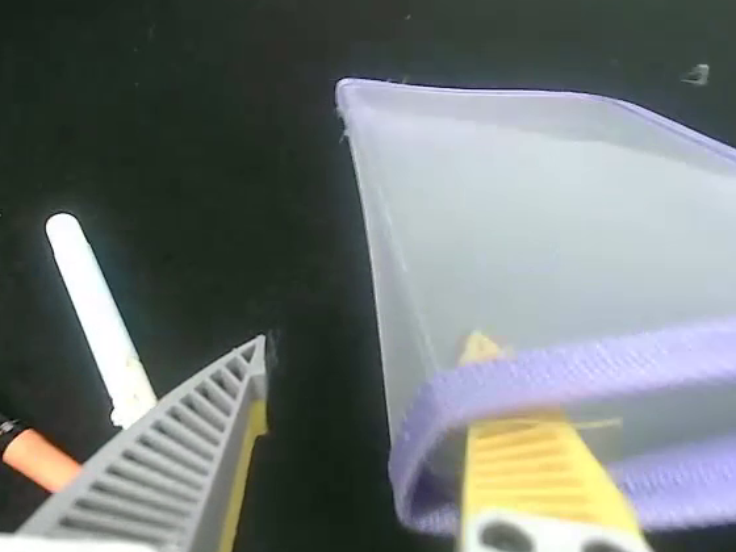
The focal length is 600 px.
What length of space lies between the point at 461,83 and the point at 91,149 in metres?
0.187

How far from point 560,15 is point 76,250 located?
0.312m

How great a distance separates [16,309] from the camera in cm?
19.9

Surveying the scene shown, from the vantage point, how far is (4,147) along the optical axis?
23.1 centimetres

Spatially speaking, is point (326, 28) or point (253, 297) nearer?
point (253, 297)

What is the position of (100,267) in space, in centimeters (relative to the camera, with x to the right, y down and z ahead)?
(-9.8, -0.3, 21.4)

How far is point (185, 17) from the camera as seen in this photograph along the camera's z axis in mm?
297

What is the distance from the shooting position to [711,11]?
419 millimetres

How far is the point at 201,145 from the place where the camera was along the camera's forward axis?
10.16 inches

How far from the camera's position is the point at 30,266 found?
0.208 m

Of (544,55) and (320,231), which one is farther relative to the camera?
(544,55)

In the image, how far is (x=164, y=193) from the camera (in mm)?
240

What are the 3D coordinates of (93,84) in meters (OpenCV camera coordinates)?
(-0.123, -0.086, 0.260)

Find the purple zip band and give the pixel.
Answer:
[586, 379]

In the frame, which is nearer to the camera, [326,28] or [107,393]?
[107,393]

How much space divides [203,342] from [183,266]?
3.3 cm

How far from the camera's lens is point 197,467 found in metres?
0.095

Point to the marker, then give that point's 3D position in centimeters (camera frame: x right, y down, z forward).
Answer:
(100, 320), at (-9.2, 1.5, 20.3)
